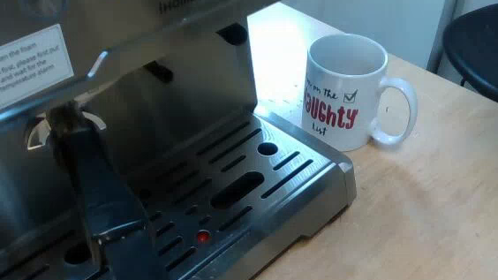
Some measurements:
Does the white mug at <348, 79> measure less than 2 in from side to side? no
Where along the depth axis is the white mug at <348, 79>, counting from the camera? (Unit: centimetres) 50.6 cm
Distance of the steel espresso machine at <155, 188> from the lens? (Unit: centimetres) 44.1 cm
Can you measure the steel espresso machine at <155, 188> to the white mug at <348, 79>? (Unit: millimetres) 207 mm
